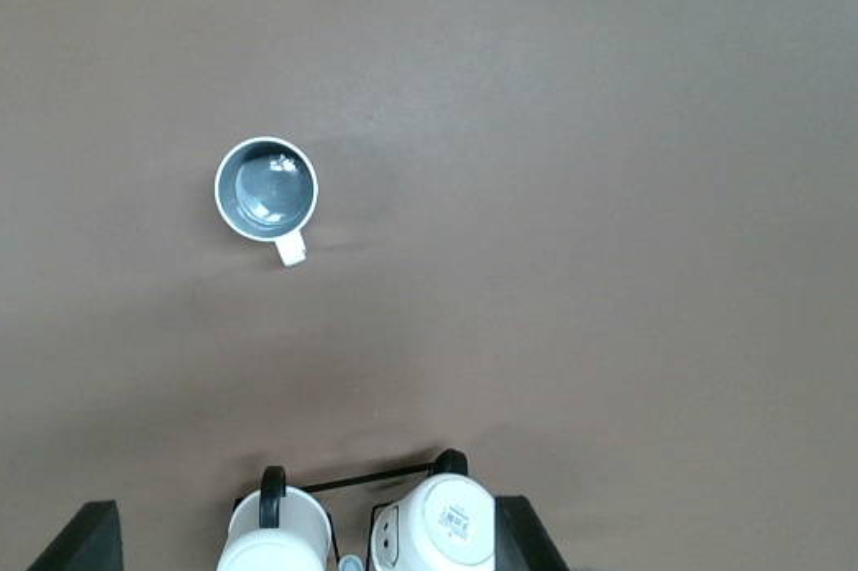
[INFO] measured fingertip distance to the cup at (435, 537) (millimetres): 359
